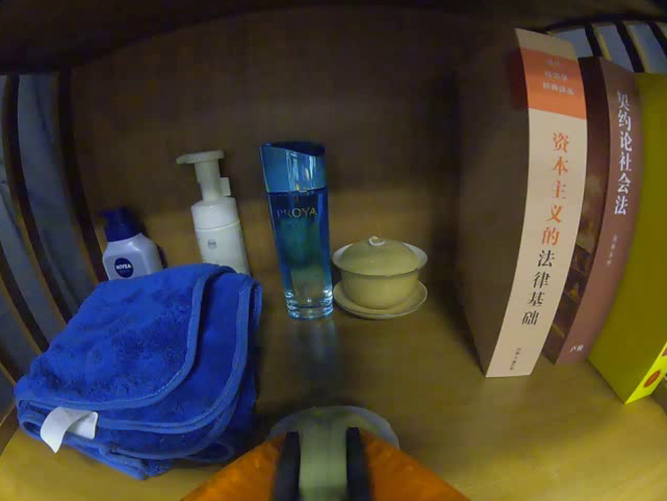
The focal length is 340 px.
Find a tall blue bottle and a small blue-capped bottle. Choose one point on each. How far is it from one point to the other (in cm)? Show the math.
Tall blue bottle: pixel (300, 231), depth ≈ 26.1 cm
Small blue-capped bottle: pixel (129, 247), depth ≈ 30.2 cm
Difference across the image ≈ 17.7 cm
Depth difference = 30.2 − 26.1 = 4.1 cm
Straight-line distance = √(difference across the image² + depth difference²) = √(17.7² + 4.1²) = 18.2 cm
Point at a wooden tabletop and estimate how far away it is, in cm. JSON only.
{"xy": [529, 434], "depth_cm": 18.2}
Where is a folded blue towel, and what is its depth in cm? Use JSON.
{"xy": [144, 372], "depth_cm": 18.0}
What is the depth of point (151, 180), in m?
0.319
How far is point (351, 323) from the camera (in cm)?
30.7
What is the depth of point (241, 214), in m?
0.344
